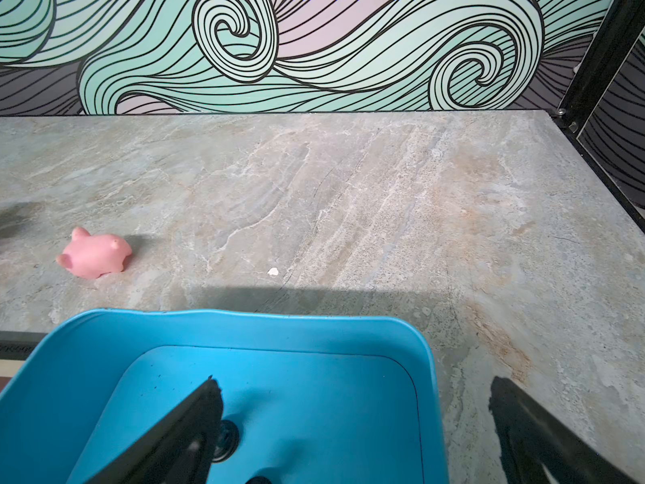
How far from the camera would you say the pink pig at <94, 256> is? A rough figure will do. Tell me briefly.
Roughly 207 mm.
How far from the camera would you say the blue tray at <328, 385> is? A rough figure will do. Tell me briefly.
Roughly 164 mm.
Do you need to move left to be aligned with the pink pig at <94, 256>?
yes
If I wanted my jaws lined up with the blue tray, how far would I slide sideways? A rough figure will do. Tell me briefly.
Around 14 mm left.
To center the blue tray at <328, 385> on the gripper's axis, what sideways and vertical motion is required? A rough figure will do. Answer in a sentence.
It's 14 mm left and 60 mm down in the gripper's frame.
